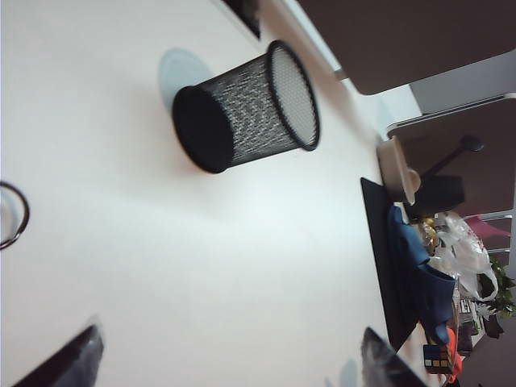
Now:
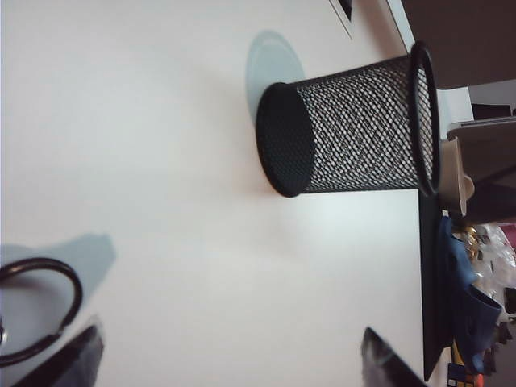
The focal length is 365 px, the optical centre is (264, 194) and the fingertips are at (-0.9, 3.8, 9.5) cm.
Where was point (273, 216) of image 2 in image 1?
[201, 189]
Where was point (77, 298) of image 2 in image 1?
[26, 214]
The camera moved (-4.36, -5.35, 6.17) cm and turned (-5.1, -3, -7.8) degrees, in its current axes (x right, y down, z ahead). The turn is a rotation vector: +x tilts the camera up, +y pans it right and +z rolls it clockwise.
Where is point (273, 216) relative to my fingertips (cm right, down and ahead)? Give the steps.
Same point in image 1: (201, 189)
Lens distortion: small
Corrected for the turn = (201, 189) rotated by (5.1, 3, 7.8) degrees = (224, 149)
Parallax in y = 149 - 216 = -67 px
Pixels from centre = 149 - 194 = -45 px
Depth = (focal length * move down - pixels from centre * move ahead) / parallax = (365 * (-5.35) - (-45) * 6.17) / (-67) = (-1952.75 - (-277.65)) / (-67) = -1675.1 / (-67) = 25.0 cm
Right of the camera = (x - centre x) * depth / focal length = (273 - 264) * 25.0 / 365 = 0.6 cm
Down from the camera = (y - centre y) * depth / focal length = (216 - 194) * 25.0 / 365 = 1.5 cm
Offset = (right, down, depth) - fingertips = (0.6, 1.5, 25.0) - (-0.9, 3.8, 9.5) = (1.5, -2.3, 15.5) cm
Between the fingers? no
